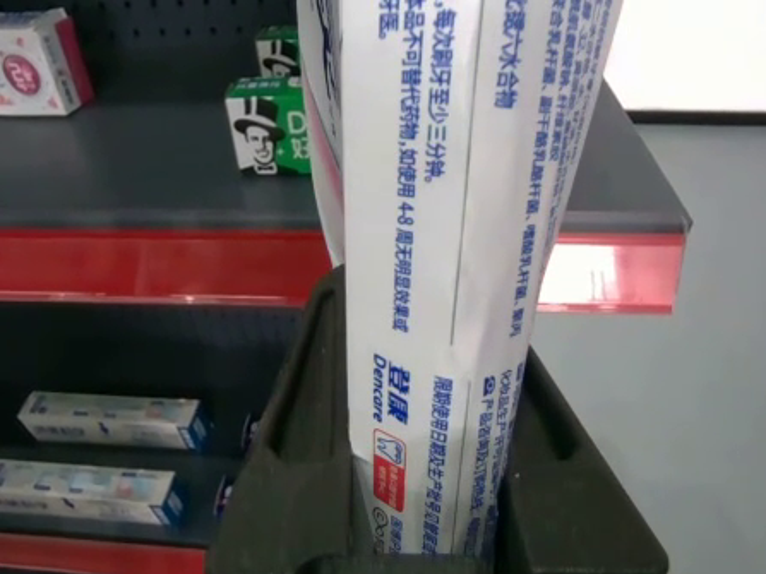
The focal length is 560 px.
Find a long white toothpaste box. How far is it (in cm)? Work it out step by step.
Location: (76, 490)
Edges: (76, 517), (79, 467)
Apparent size = √((79 − 76)² + (517 − 467)²) = 50 px
True size ≈ 5.6 cm
Depth = focal length × true size / apparent size = 560 × 5.6 / 50 = 62.7 cm
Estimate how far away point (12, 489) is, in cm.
61.2
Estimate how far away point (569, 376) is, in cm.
127.9
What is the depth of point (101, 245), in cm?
31.4
